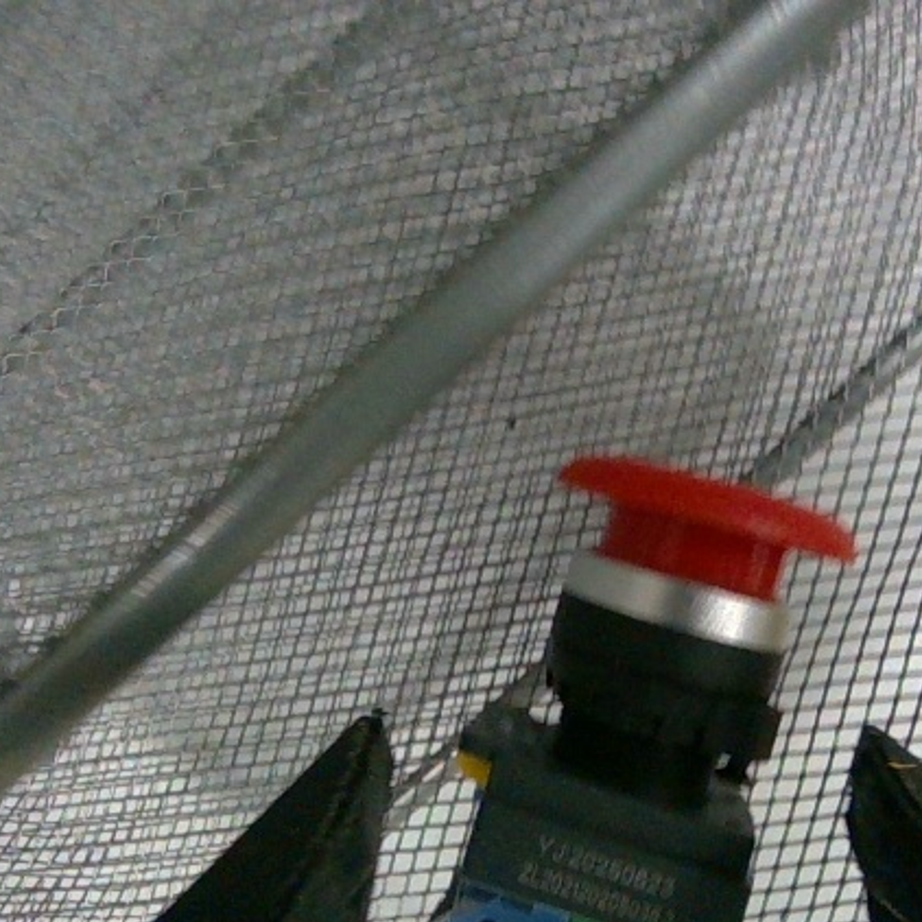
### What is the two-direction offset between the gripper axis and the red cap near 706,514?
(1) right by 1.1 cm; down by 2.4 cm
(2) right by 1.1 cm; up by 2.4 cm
2

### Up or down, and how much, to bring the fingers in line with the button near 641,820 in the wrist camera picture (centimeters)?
down by 0.7 cm

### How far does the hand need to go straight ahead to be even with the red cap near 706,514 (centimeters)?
0.7 cm

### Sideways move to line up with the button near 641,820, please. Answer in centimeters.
right by 0.4 cm

